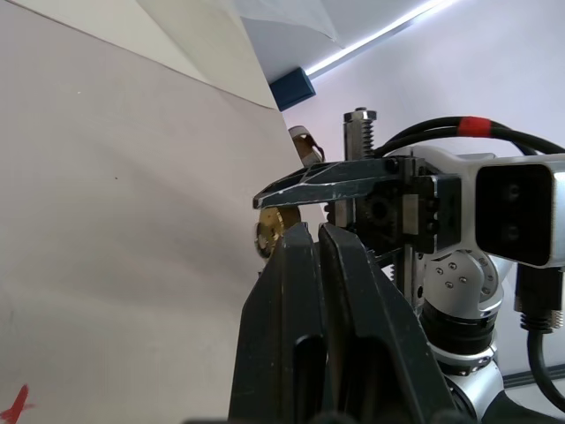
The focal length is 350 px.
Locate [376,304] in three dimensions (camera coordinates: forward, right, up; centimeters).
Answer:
(6.5, 1.8, -1.7)

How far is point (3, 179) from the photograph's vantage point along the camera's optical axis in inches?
6.65

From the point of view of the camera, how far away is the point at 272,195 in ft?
0.414

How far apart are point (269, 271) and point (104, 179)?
19.6 centimetres

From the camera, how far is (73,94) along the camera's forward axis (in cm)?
23.3

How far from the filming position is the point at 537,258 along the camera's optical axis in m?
0.138

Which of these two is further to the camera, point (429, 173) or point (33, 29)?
point (33, 29)

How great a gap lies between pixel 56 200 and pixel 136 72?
6.69 inches

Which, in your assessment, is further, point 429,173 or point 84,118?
point 84,118

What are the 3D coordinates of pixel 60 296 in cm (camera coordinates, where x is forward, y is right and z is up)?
(17.2, -11.2, -4.1)

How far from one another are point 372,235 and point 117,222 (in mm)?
160

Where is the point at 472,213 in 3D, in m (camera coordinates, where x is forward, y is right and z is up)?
(0.160, 0.088, 0.000)

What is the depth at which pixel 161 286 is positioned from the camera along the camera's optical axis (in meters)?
0.238

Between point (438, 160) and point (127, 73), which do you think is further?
point (127, 73)

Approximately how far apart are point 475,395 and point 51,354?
32.0 cm

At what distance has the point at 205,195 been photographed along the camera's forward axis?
336mm

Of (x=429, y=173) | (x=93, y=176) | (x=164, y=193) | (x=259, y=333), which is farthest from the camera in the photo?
(x=164, y=193)

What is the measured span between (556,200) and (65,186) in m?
0.241

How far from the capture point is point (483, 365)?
0.293 meters

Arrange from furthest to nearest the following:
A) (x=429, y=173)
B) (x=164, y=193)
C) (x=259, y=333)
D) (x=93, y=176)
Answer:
(x=164, y=193)
(x=93, y=176)
(x=429, y=173)
(x=259, y=333)

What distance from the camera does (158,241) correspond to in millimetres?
252

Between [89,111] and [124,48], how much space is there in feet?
0.335

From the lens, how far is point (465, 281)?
0.824ft
